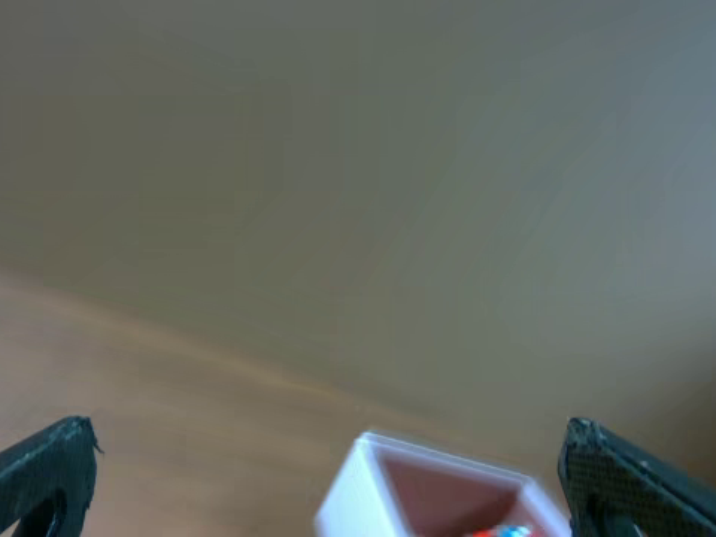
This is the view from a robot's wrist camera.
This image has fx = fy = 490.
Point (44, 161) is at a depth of 531mm.
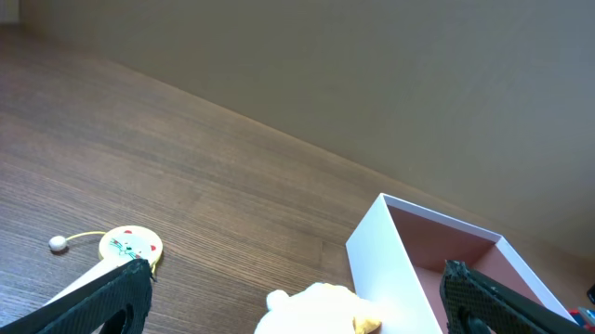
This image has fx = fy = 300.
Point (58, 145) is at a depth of 340mm.
